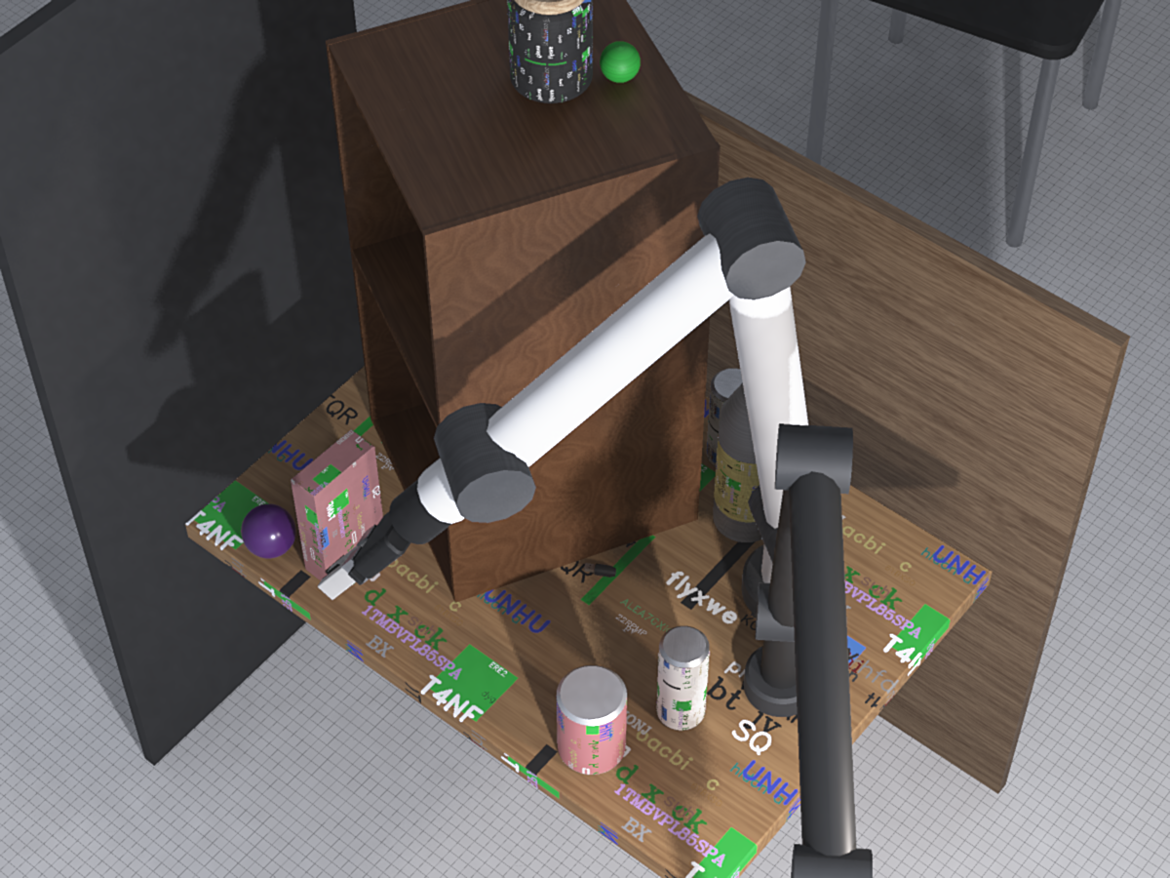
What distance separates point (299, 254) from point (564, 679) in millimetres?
811

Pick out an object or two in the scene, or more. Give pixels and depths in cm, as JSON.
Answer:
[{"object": "plug", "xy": [601, 570], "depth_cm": 267.2}, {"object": "ball", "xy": [268, 531], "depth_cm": 265.2}]

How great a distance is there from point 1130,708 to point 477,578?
49.56 inches

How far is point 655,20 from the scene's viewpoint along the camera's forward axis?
4384 mm

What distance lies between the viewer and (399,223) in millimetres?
2576

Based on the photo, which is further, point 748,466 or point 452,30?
point 748,466

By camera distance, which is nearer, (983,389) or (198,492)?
(983,389)

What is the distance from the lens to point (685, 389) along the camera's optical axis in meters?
2.527

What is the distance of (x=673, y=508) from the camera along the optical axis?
2.692 m

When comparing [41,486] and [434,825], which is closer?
[434,825]

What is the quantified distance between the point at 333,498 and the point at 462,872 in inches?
35.89

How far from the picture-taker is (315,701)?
3.468 m

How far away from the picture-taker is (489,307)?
2.295 m

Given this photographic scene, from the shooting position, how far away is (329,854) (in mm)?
3313

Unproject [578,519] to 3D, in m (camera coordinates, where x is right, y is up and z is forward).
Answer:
(-0.007, -0.090, 2.632)

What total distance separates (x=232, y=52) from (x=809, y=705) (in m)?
1.112

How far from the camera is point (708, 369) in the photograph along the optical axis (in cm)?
315.9

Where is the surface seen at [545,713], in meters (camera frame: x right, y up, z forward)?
(-0.043, -0.301, 2.568)
